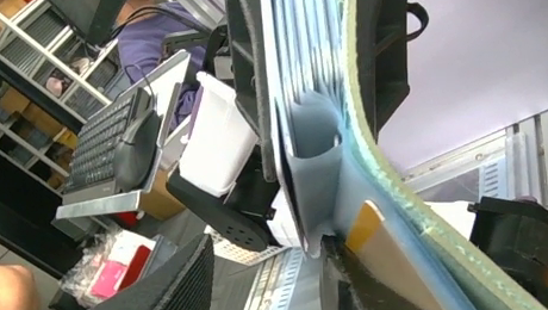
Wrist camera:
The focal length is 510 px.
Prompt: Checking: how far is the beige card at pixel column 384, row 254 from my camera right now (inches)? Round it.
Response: The distance between the lens and the beige card at pixel column 384, row 254 is 4 in.

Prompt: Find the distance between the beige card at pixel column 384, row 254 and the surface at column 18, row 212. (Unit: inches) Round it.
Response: The direct distance between the beige card at pixel column 384, row 254 and the surface at column 18, row 212 works out to 179 in.

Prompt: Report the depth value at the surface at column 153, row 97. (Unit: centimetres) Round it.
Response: From the lens, the surface at column 153, row 97 is about 66 cm away.

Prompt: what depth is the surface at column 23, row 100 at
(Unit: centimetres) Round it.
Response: The surface at column 23, row 100 is at a depth of 436 cm.

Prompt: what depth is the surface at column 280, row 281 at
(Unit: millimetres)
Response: From where the picture was taken, the surface at column 280, row 281 is about 888 mm away.

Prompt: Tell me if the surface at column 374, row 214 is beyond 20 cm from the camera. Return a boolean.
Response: false

